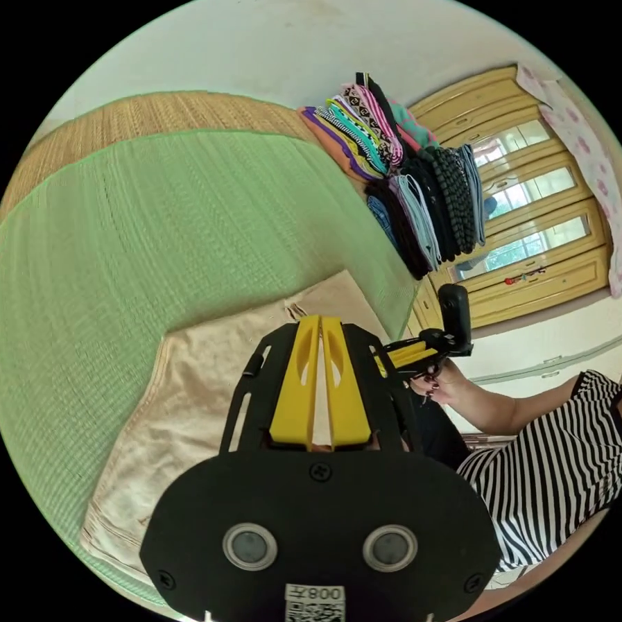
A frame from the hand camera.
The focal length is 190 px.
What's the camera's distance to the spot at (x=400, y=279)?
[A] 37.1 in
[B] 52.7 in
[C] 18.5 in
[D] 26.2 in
D
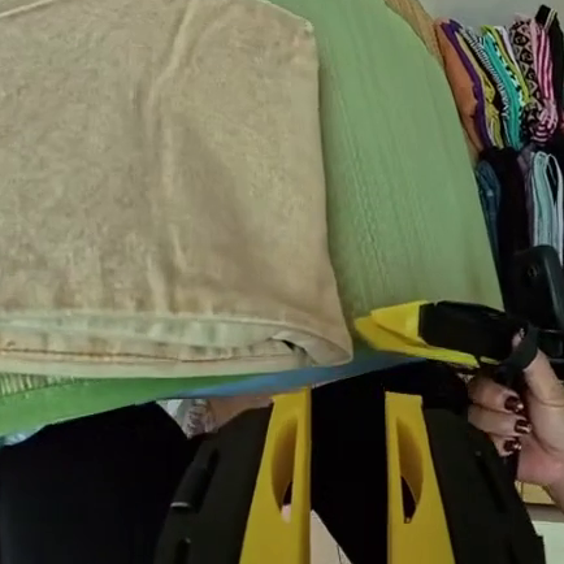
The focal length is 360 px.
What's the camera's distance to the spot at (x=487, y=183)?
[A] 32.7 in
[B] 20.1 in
A
